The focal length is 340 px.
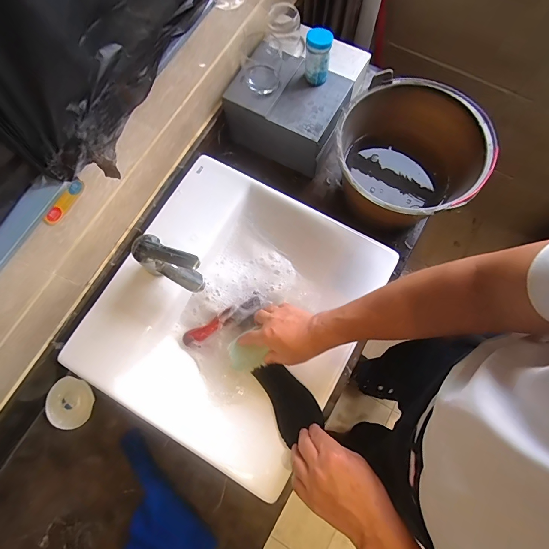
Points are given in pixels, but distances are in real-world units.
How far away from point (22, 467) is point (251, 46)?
0.943 metres

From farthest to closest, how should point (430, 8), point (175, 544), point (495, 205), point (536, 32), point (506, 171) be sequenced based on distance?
point (495, 205) → point (506, 171) → point (430, 8) → point (536, 32) → point (175, 544)

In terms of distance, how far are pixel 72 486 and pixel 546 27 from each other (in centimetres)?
143.2

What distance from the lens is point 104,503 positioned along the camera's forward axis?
24.68 inches

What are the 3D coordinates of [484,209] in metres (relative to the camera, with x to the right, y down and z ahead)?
(0.866, -0.266, 1.381)

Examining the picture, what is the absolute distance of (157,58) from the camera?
0.462 meters

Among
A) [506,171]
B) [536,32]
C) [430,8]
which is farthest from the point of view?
[506,171]

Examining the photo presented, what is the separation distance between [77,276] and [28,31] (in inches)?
14.99

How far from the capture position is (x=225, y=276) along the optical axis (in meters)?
0.648

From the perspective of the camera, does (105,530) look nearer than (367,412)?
Yes

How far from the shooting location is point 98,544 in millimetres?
611

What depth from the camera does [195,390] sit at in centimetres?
57.9

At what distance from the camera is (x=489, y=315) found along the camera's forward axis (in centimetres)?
35.4

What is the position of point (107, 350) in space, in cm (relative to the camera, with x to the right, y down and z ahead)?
(-28.5, 12.9, 57.2)

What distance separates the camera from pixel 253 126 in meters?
0.715

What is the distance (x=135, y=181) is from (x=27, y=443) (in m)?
0.553

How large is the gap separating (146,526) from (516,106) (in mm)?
1374

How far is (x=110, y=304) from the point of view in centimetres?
58.4

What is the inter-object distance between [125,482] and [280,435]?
34.7 centimetres

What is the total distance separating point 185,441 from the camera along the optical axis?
0.521m

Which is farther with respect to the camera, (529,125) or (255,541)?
(529,125)

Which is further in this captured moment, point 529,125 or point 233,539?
point 529,125

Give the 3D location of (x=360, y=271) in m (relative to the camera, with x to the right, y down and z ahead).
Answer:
(0.155, -0.006, 0.606)
